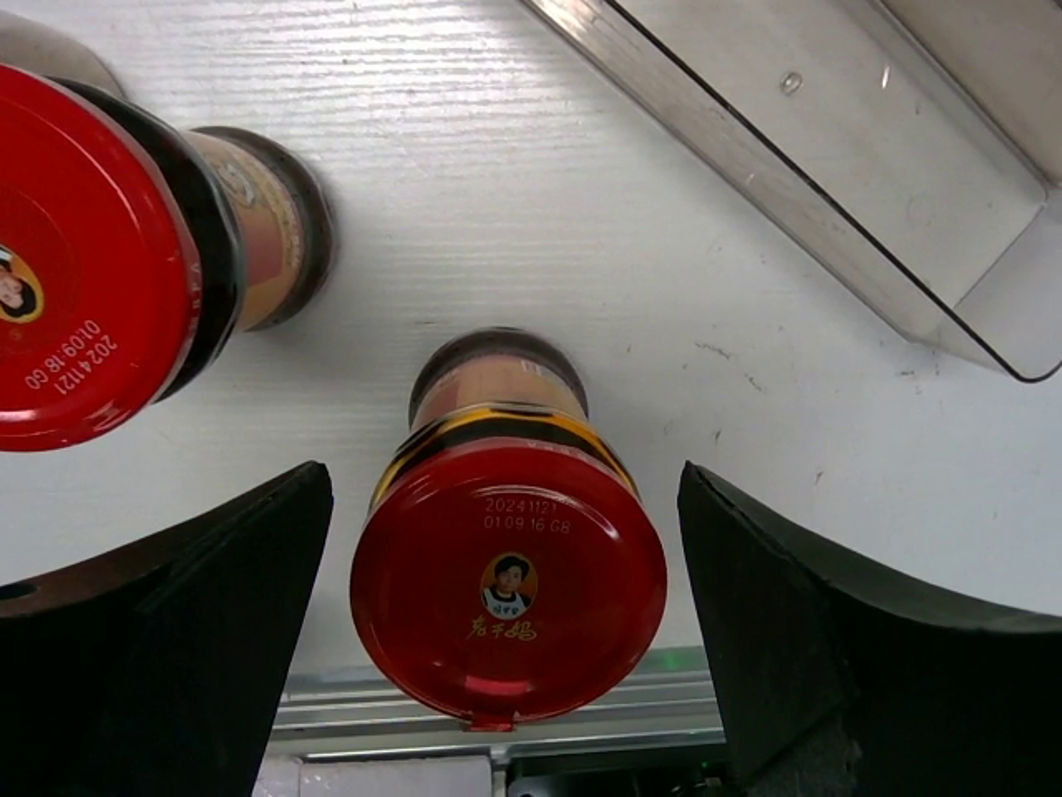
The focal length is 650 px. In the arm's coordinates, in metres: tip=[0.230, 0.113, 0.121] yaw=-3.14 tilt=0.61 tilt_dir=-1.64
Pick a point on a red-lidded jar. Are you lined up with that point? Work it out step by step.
Red-lidded jar: at (506, 606)
Going straight down, the gripper lands at: (503, 480)
Offset right in the picture ≈ 0.000 m
Offset up in the picture ≈ -0.009 m
Picture right, in the arm's axes = (cos(yaw), sin(yaw)) = (cos(-3.14), sin(-3.14)) = (-1.000, -0.002)
Picture up, in the arm's axes = (-sin(yaw), cos(yaw)) = (0.002, -1.000)
Move = offset right * picture right + offset up * picture up = 0.000 * (-1.000, -0.002) + (-0.009) * (0.002, -1.000) = (0.000, 0.009) m
New position = tip + move = (0.230, 0.113) + (0.000, 0.009) = (0.230, 0.122) m
Length of the move = sqrt(0.000^2 + 0.009^2) = 0.009 m
Lined up (within 0.02 m)? 0.009 < 0.02, so yes
